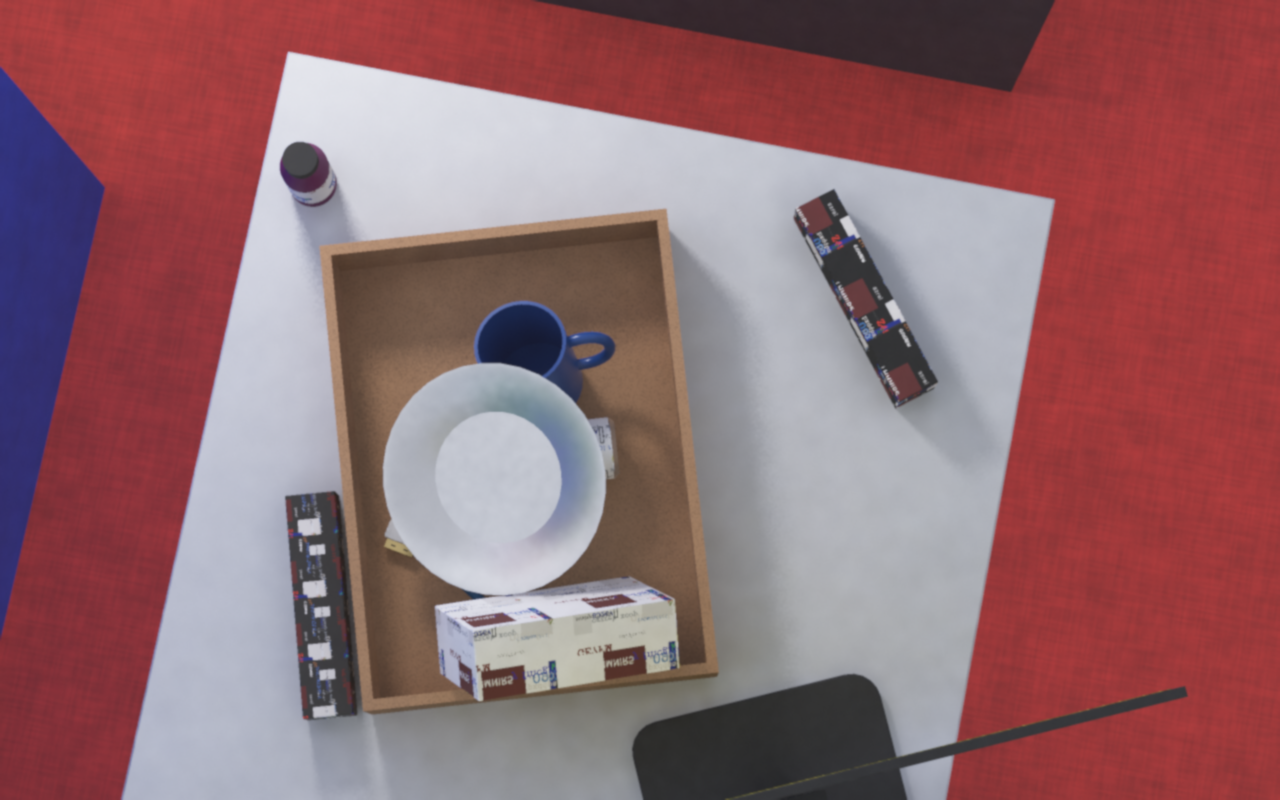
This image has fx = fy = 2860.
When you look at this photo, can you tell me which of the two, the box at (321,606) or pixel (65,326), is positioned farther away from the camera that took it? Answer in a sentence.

That would be pixel (65,326).

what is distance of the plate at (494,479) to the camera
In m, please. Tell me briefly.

About 2.43 m from the camera.

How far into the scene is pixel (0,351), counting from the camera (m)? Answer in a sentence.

I'd estimate 3.12 m.

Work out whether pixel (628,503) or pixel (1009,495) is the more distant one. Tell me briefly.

Pixel (1009,495), by depth.

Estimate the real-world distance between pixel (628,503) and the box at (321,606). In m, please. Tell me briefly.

Best guess: 0.28 m.

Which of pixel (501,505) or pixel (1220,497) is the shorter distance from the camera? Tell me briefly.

Going with pixel (501,505).

